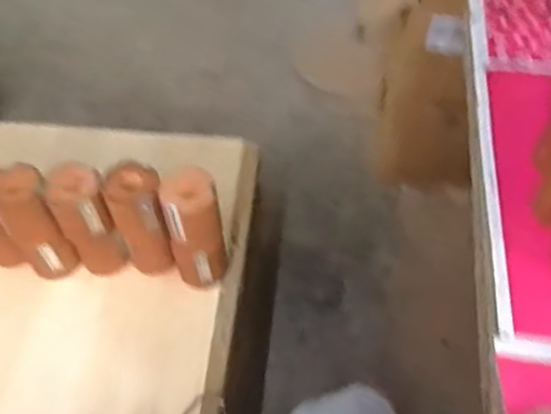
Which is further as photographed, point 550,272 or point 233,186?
point 233,186

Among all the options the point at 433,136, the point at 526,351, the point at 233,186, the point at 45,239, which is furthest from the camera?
the point at 433,136

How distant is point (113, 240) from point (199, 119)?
0.986 meters

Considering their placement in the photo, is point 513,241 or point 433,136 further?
point 433,136

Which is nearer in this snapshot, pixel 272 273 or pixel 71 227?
pixel 71 227

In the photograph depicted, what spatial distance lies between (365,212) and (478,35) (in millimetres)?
698

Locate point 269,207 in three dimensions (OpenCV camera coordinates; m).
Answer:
(-0.015, 0.001, 1.401)

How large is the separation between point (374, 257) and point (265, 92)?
741 mm

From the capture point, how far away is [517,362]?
561 millimetres

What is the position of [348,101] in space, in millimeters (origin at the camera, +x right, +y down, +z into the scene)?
(235, -339, 1816)

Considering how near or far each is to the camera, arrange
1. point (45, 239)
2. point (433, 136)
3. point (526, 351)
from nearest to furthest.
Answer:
point (526, 351), point (45, 239), point (433, 136)

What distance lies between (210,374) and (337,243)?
2.298 ft

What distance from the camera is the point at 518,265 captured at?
623 mm

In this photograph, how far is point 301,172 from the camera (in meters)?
1.543

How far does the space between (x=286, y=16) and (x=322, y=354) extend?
3.491ft

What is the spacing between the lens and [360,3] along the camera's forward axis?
5.416 ft

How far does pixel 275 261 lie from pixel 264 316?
16.1cm

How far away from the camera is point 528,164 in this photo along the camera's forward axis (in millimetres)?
688

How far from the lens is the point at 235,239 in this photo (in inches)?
37.37

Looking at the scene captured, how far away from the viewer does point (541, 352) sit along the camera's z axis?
0.563m

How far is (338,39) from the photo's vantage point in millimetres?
1741

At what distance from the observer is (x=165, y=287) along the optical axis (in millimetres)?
893

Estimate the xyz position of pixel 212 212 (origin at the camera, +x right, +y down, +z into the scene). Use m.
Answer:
(-0.088, 0.008, 0.789)
